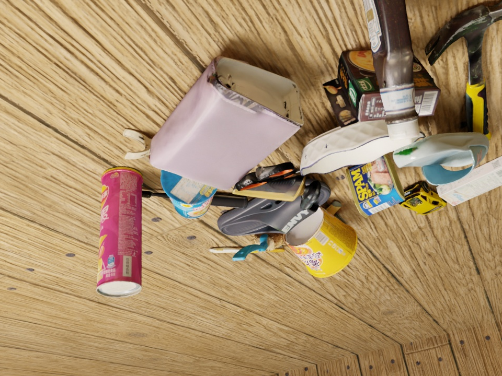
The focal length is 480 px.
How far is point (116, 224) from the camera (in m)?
0.766
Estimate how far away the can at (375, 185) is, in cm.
90.6
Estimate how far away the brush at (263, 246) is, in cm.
101.2
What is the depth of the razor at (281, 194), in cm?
89.8
